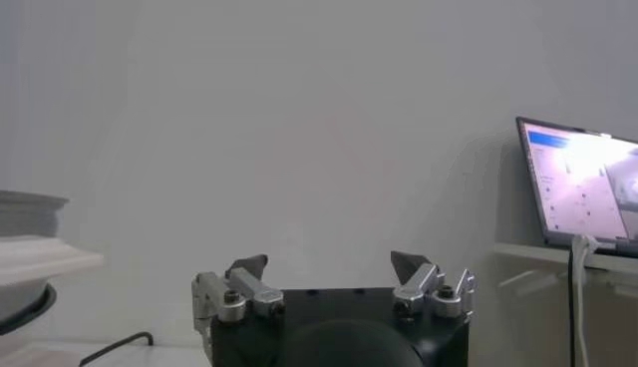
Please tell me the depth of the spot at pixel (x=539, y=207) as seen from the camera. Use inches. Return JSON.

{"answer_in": 21.9}

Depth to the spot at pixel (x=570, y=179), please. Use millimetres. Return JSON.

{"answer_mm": 595}

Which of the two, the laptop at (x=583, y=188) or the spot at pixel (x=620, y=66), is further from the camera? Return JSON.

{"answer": "spot at pixel (x=620, y=66)"}

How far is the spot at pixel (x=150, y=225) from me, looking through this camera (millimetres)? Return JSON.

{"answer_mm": 533}

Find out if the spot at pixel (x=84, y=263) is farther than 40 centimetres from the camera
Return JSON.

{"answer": false}

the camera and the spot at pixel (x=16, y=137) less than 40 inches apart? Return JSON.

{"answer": true}

